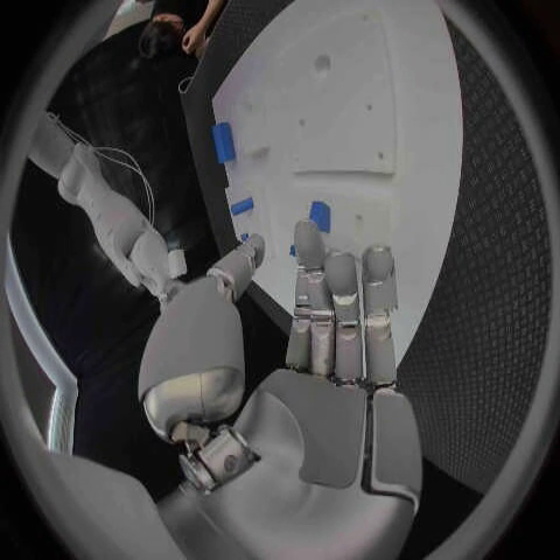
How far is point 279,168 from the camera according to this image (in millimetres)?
189

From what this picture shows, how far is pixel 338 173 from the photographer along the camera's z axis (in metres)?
0.13

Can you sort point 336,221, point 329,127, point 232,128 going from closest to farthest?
point 329,127
point 336,221
point 232,128

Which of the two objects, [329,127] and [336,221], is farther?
[336,221]

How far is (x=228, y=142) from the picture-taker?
0.24m

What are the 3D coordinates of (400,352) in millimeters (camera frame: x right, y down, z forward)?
(136, 67, 149)

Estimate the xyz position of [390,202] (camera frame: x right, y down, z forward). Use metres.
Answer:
(0.087, -0.051, 0.107)

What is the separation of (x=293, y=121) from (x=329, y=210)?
0.09 meters

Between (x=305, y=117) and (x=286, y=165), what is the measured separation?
5.8 centimetres

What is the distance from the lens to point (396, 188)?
0.322 ft

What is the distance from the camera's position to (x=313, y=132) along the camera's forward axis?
12.5 cm

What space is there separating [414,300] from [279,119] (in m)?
0.21

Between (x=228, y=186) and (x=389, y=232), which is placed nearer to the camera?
(x=389, y=232)

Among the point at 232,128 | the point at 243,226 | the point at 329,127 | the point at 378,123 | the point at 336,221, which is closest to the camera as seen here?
the point at 378,123

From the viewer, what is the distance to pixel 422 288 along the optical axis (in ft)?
0.35

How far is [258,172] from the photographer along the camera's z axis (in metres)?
0.23

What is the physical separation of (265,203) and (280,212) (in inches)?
1.24

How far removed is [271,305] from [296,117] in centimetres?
35.4

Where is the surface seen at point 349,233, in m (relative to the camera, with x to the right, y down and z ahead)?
(0.064, -0.036, 0.143)

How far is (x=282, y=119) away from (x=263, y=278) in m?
0.28

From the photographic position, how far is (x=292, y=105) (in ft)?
0.42

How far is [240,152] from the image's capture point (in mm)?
239

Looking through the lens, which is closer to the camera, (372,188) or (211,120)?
(372,188)
